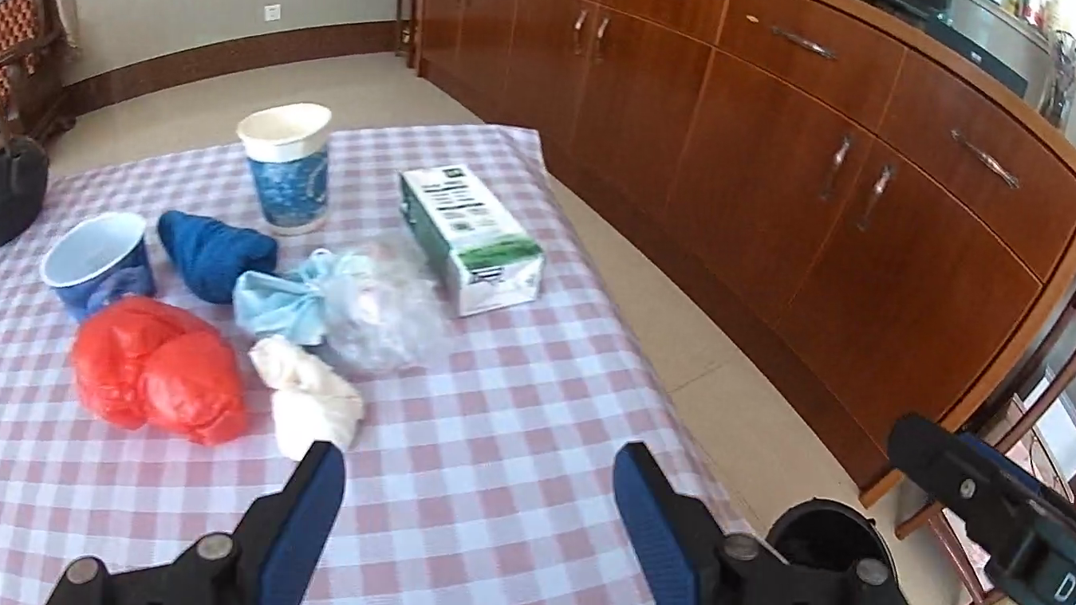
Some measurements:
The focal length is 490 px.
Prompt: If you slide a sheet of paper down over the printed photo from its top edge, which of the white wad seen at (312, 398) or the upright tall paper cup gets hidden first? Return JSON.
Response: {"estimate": "the upright tall paper cup"}

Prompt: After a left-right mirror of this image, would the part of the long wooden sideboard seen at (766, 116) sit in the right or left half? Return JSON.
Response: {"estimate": "left"}

